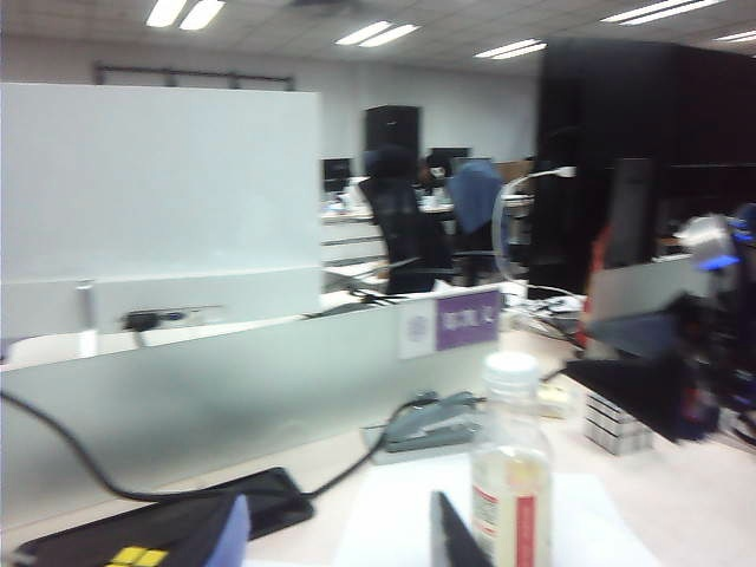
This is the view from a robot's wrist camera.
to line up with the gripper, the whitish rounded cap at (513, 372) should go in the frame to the left.
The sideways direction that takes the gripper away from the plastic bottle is left.
